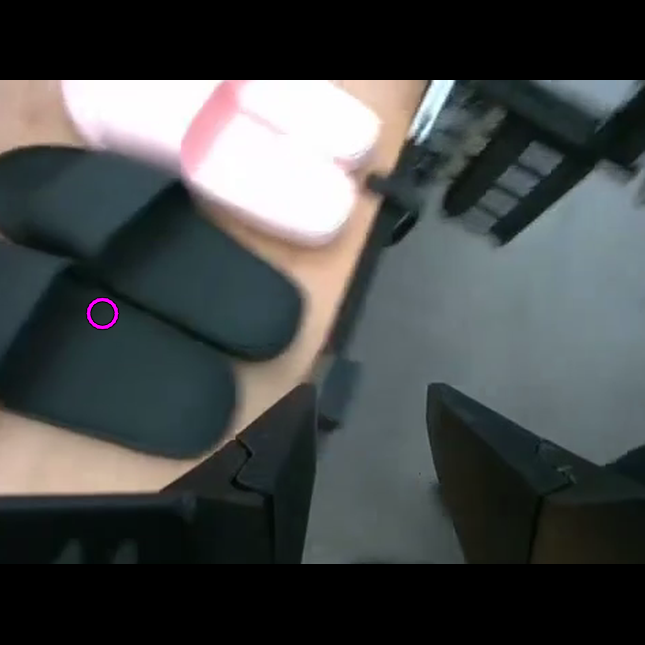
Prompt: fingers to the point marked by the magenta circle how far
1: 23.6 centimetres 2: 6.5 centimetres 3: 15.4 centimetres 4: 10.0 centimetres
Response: 1: 23.6 centimetres

